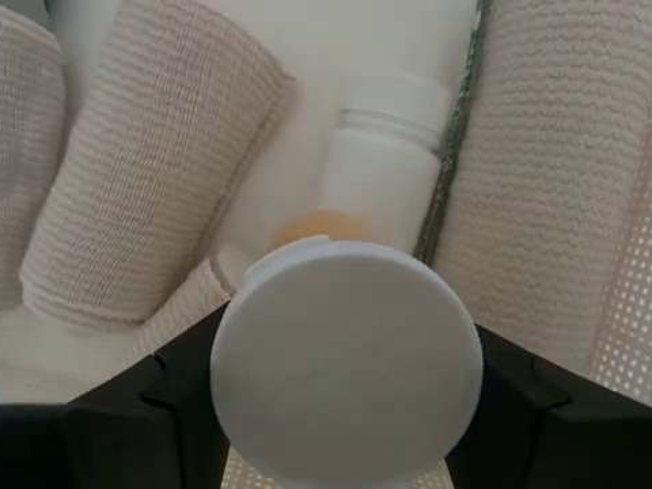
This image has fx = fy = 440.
length the white cap at pixel [410, 99] please
3.3 centimeters
Give me the width of the white cap at pixel [410, 99], please.
1.4 centimeters
the white bottle at pixel [381, 175], width
3.7 centimeters
